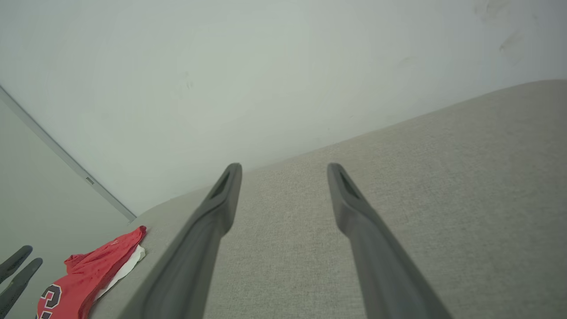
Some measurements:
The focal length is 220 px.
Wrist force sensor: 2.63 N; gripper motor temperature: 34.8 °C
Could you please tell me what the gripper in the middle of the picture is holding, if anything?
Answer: Nothing, it's empty
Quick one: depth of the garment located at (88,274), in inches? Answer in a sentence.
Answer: The camera is 17.8 inches from the garment located at (88,274).
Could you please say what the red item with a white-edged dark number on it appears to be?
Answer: It appears to be a red sports jersey.
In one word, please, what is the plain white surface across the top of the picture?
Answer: Wall
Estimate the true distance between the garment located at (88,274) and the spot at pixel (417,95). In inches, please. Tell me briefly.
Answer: Looks like 34.7 inches.
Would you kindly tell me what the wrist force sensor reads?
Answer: 2.63 N
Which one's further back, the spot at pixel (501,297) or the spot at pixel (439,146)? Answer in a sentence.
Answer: It's the spot at pixel (439,146).
